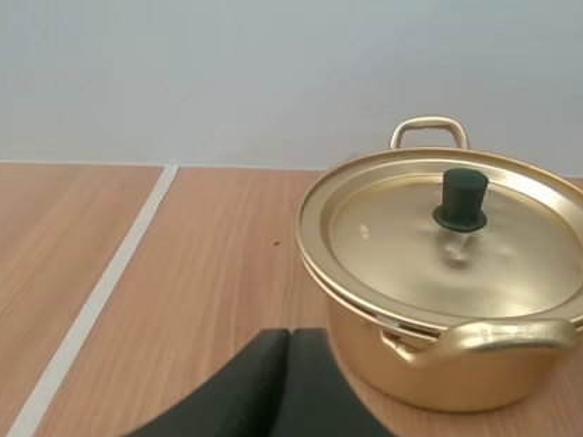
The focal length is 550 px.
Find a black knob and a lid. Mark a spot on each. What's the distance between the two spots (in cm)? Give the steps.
Black knob: at (458, 214), depth ≈ 27.6 cm
Lid: at (437, 240), depth ≈ 27.1 cm
Difference in the image plane ≈ 1.7 cm
Depth difference = 27.6 − 27.1 = 0.5 cm
Distance = √(difference in the image plane² + depth difference²) = √(1.7² + 0.5²) = 1.8 cm
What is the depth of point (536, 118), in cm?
47.0
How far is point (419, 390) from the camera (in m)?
0.26
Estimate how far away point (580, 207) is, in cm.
30.8
